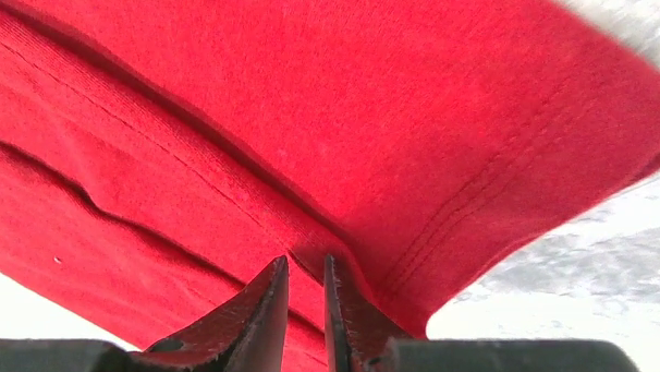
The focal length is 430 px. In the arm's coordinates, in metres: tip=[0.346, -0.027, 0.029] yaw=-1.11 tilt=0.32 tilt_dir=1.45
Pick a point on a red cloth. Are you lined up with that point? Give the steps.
Red cloth: pixel (186, 118)
Spot straight below the gripper: (311, 251)
Offset right in the picture ≈ -0.044 m
Offset up in the picture ≈ 0.044 m
Picture right, in the arm's axes = (cos(yaw), sin(yaw)) = (cos(-1.11), sin(-1.11)) = (0.445, -0.896)
Picture up, in the arm's axes = (-sin(yaw), cos(yaw)) = (0.896, 0.445)
Move = offset right · picture right + offset up · picture up = -0.044 · (0.445, -0.896) + 0.044 · (0.896, 0.445) = (0.020, 0.059) m
New position = tip + move = (0.346, -0.027) + (0.020, 0.059) = (0.366, 0.032) m
Length of the move = √(0.020² + 0.059²) = 0.062 m
Lined up (within 0.02 m)? 0.062 ≥ 0.02, so no
